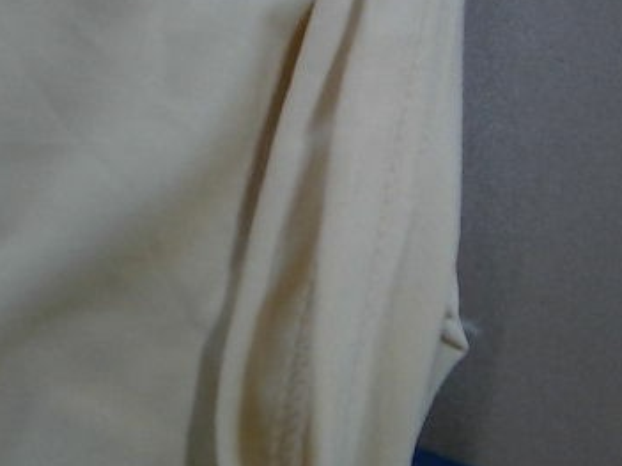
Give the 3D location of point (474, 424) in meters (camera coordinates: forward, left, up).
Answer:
(0.179, -0.035, -0.041)

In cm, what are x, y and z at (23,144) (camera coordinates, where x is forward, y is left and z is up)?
(16.2, 5.8, 1.8)

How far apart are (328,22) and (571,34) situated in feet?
0.227

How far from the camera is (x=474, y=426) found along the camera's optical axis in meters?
0.179

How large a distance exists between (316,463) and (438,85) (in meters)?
0.083

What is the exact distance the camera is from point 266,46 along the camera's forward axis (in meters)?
0.177

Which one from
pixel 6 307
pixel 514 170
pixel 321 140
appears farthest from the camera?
pixel 514 170

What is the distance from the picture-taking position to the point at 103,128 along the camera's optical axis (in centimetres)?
16.5

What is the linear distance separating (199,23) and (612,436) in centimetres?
12.9

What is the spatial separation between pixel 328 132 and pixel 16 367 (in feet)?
0.254

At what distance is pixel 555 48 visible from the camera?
0.680 feet

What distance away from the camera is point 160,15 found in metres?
0.176

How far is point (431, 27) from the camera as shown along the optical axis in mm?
184

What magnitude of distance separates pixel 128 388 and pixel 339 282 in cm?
4.6

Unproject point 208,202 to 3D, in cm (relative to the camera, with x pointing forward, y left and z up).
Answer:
(16.9, 2.1, 0.6)

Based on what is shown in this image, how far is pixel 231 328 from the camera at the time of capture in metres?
0.164

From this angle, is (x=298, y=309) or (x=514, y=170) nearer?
(x=298, y=309)

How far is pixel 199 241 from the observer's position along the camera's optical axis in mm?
168

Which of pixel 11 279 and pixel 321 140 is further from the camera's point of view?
pixel 321 140

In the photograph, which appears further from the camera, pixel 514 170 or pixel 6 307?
pixel 514 170

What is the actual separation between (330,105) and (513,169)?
5.0 centimetres

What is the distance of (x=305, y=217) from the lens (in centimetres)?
16.9

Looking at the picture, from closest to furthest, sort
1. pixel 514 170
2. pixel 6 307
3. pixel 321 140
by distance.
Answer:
1. pixel 6 307
2. pixel 321 140
3. pixel 514 170
